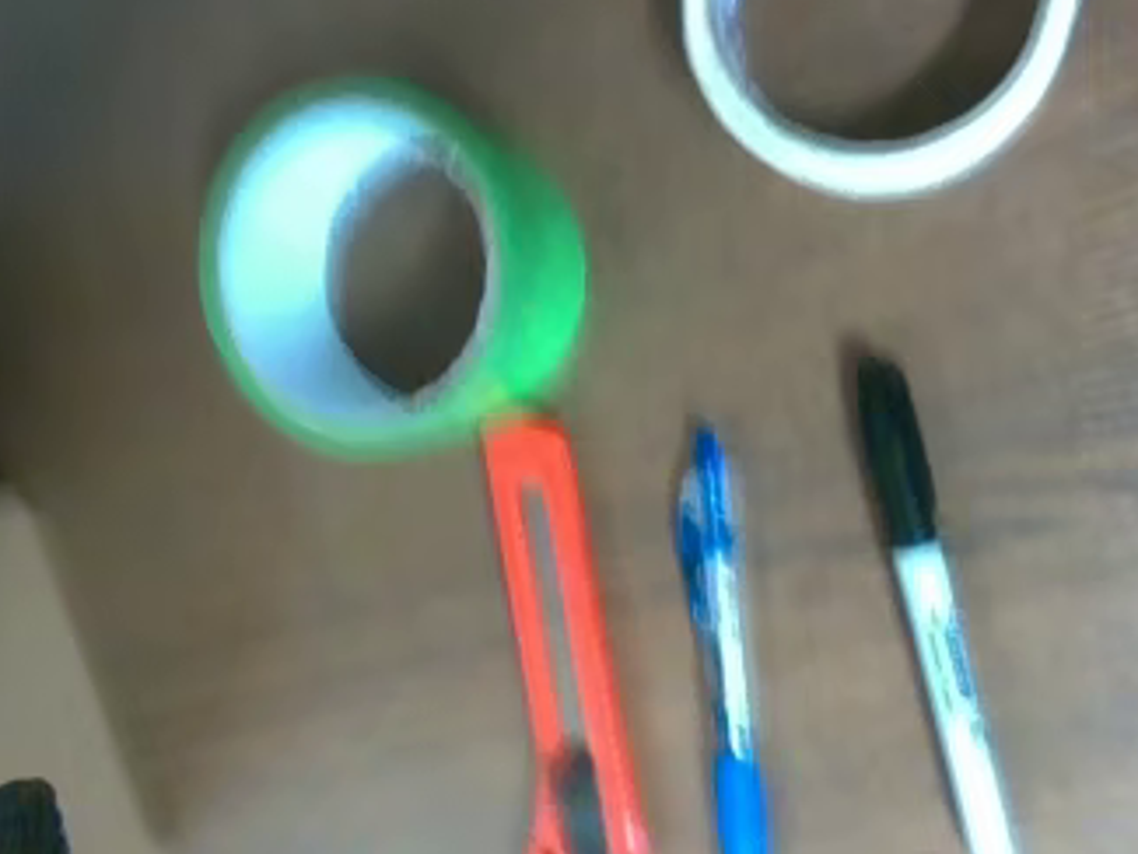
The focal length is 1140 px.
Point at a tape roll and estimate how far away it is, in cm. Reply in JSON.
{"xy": [341, 134], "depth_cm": 29.2}
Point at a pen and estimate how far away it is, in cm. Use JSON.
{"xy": [894, 456], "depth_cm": 28.9}
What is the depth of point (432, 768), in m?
0.35
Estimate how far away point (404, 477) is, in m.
0.34
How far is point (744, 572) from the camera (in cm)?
31.1
